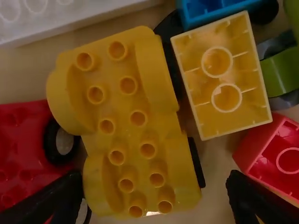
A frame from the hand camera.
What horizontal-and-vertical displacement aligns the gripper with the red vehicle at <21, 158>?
The offset is 7 centimeters to the left and 1 centimeter up.
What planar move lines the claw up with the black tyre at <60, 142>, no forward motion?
Move the gripper 5 centimeters to the left and 1 centimeter up.
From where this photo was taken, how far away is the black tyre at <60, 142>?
Depth: 10 centimeters.
